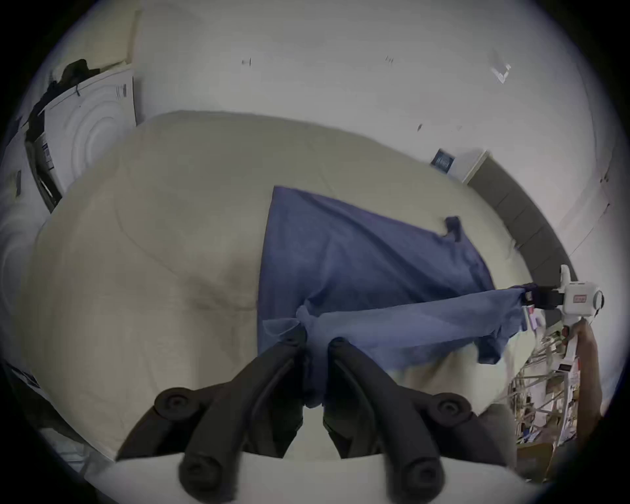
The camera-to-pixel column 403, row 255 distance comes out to 13.2 inches.
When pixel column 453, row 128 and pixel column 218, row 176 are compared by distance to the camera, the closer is pixel column 218, row 176.
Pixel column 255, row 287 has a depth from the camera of 9.1 inches.
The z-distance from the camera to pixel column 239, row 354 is 7.1 inches.
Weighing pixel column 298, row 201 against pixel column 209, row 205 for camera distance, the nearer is pixel column 209, row 205.
